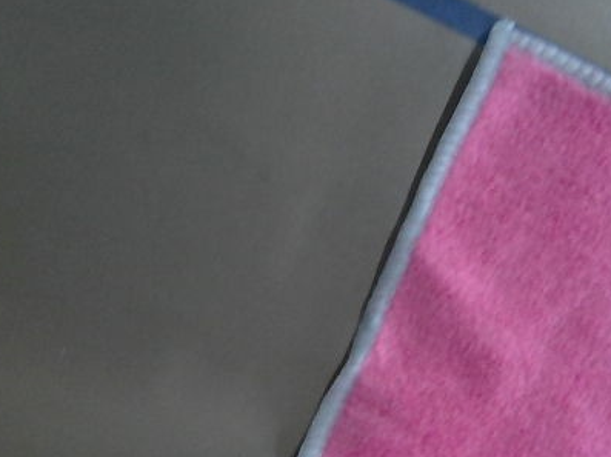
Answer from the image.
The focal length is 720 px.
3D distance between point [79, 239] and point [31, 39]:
57 mm
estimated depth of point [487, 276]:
214 mm
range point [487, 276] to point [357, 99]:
66 mm
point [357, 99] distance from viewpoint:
216 mm
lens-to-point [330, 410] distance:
212 mm
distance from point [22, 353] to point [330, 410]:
89 mm
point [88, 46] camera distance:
212 mm
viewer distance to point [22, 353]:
209 mm
